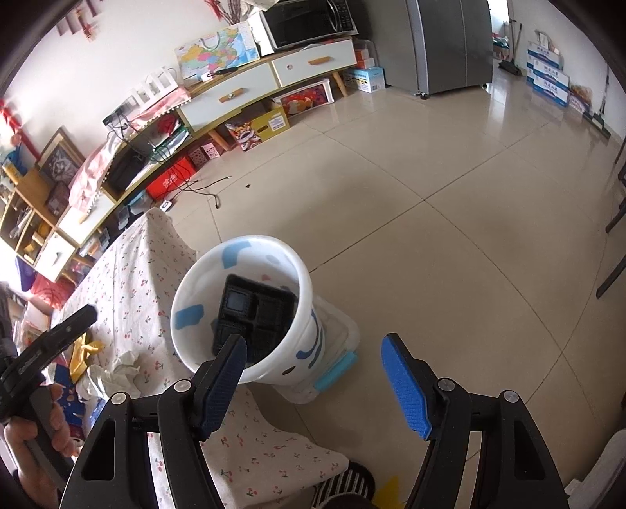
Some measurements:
The point at (x=257, y=468) appears at a camera distance of 21 cm.
Comparing the point at (x=497, y=239) with the point at (x=169, y=316), the nearer to the camera is the point at (x=169, y=316).
Of the point at (x=319, y=434) and the point at (x=352, y=123), the one with the larger depth is the point at (x=352, y=123).
From the viewpoint of this photo, the point at (x=200, y=342) is 30 cm away.
From where the picture was taken, the point at (x=186, y=299) is about 30 cm away.
Measured point to point, the point at (x=257, y=468) and the point at (x=352, y=123) are 121 cm apart.
